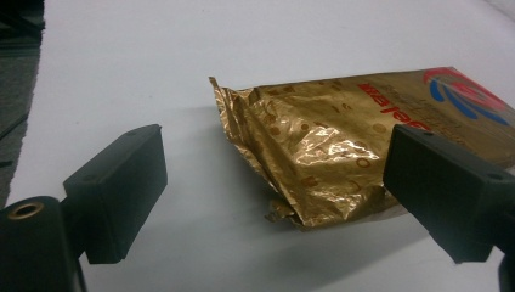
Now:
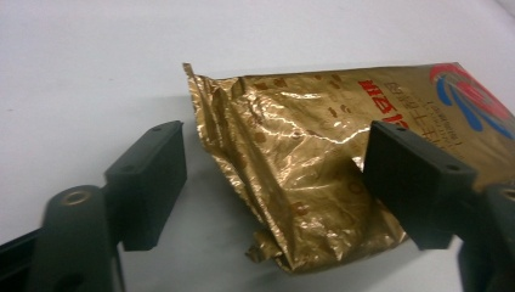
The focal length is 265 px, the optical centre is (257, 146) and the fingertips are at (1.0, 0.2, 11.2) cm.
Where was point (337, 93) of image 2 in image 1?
[338, 94]
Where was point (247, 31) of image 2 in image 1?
[260, 52]
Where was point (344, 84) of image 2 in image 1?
[344, 87]
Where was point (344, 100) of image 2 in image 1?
[345, 99]
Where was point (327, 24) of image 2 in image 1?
[331, 42]
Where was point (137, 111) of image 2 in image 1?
[172, 119]
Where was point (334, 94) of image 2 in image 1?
[336, 95]
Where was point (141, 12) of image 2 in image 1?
[171, 44]
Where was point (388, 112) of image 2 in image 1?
[385, 105]
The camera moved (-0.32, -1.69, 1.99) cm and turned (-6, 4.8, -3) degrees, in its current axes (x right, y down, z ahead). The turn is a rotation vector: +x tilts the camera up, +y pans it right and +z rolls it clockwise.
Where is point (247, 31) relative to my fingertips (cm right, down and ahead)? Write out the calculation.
Match in image 1: (260, 52)
Lens distortion: small
Corrected for the turn = (260, 52) rotated by (6, -4.8, 3) degrees = (243, 19)
Disparity in y = 19 − 31 = -12 px
Pixels from centre = 19 − 146 = -127 px
Depth = (focal length × move down − pixels from centre × move ahead) ÷ disparity = (265 × (-1.69) − (-127) × 1.99) ÷ (-12) = (-447.85 − (-252.73)) ÷ (-12) = -195.12 ÷ (-12) = 16.3 cm
Right of the camera = (x − centre x) × depth ÷ focal length = (247 − 257) × 16.3 ÷ 265 = -0.6 cm
Down from the camera = (y − centre y) × depth ÷ focal length = (31 − 146) × 16.3 ÷ 265 = -7.1 cm
Offset = (right, down, depth) − fingertips = (-0.6, -7.1, 16.3) − (1.0, 0.2, 11.2) = (-1.6, -7.3, 5.1) cm
Would the fingertips close on that exact spot? no
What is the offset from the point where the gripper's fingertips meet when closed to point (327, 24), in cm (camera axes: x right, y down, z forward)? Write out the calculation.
Match in image 1: (331, 42)
Lens distortion: small
Corrected for the turn = (331, 42) rotated by (6, -4.8, 3) degrees = (317, 15)
Disparity in x = 317 − 327 = -10 px
Pixels from centre = 317 − 257 = 60 px
Depth = (focal length × move right − pixels from centre × move ahead) ÷ disparity = (265 × (-0.32) − 60 × 1.99) ÷ (-10) = (-84.8 − 119.4) ÷ (-10) = -204.2 ÷ (-10) = 20.4 cm
Right of the camera = (x − centre x) × depth ÷ focal length = (327 − 257) × 20.4 ÷ 265 = 5.4 cm
Down from the camera = (y − centre y) × depth ÷ focal length = (24 − 146) × 20.4 ÷ 265 = -9.4 cm
Offset = (right, down, depth) − fingertips = (5.4, -9.4, 20.4) − (1.0, 0.2, 11.2) = (4.4, -9.6, 9.2) cm
Would the fingertips close on that exact spot? no
